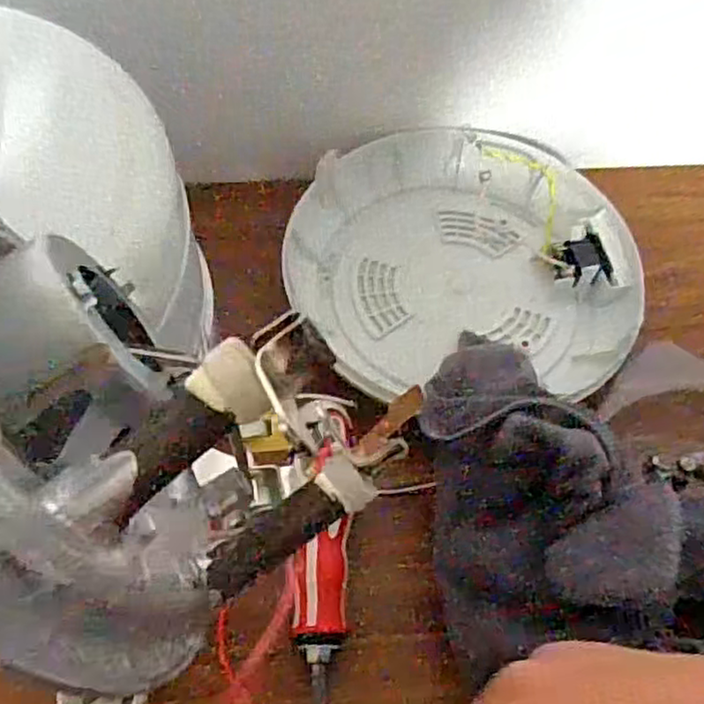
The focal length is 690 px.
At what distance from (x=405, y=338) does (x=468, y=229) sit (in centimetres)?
9.3

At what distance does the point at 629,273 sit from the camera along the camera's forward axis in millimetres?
401

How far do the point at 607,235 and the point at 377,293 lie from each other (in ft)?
0.472

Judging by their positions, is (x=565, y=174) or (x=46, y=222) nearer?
(x=46, y=222)

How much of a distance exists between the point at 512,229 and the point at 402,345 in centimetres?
11.3

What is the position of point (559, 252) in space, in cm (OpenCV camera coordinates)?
(12.6, -6.0, 41.8)

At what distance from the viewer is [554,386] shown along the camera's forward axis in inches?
15.70

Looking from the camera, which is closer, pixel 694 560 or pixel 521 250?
pixel 694 560

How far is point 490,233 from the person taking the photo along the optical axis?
44.2 cm

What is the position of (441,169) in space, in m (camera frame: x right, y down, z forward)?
(0.060, -0.122, 0.459)

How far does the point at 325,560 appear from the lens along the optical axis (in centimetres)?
31.4

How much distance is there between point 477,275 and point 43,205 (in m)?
0.274

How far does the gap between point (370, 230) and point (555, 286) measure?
0.120 metres

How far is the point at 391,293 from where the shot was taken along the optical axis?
41.4 centimetres

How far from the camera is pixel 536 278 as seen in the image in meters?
0.425

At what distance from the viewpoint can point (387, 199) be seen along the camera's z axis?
0.452 meters

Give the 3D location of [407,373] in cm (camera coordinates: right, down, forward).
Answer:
(3.1, 1.2, 39.1)

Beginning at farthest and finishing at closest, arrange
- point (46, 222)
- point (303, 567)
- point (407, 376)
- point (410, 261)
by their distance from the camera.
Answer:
point (410, 261) > point (407, 376) > point (303, 567) > point (46, 222)

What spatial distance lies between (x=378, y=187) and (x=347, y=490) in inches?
8.51

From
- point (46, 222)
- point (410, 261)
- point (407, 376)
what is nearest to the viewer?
point (46, 222)

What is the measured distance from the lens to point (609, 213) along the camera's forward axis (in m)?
0.420

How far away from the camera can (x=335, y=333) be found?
40.3cm

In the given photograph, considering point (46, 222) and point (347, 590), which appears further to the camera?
point (347, 590)
